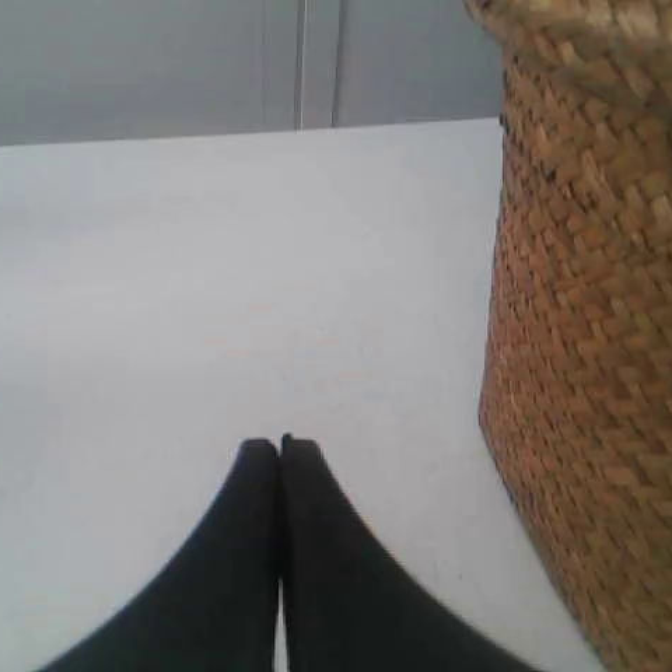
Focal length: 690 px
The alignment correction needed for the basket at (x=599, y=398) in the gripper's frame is 0.098 m to the right and 0.028 m down.
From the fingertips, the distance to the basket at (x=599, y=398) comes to 0.132 m.
